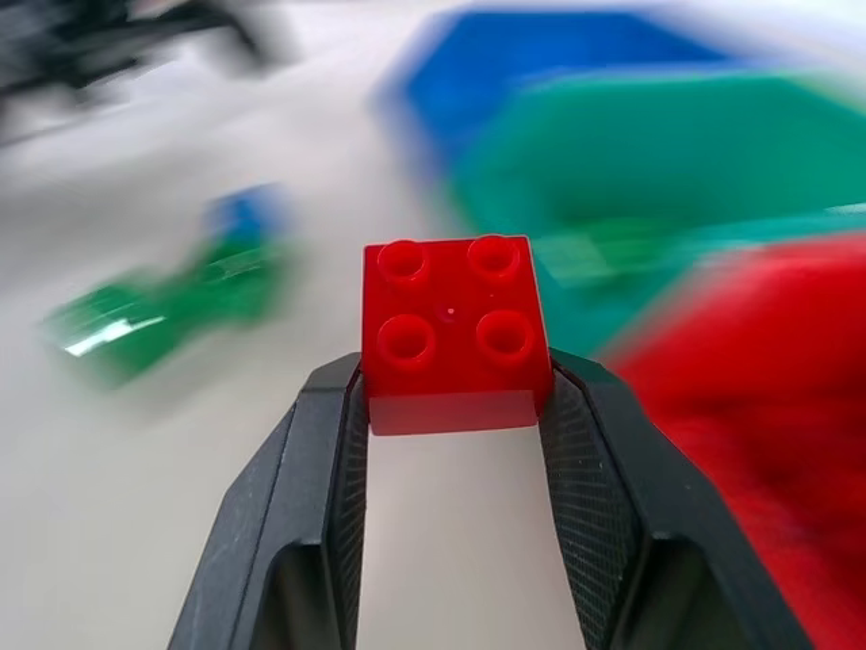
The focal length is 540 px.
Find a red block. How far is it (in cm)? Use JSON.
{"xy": [452, 354], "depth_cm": 8.9}
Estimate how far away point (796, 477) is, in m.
0.146
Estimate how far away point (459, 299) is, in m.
0.094
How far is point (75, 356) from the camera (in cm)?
20.6
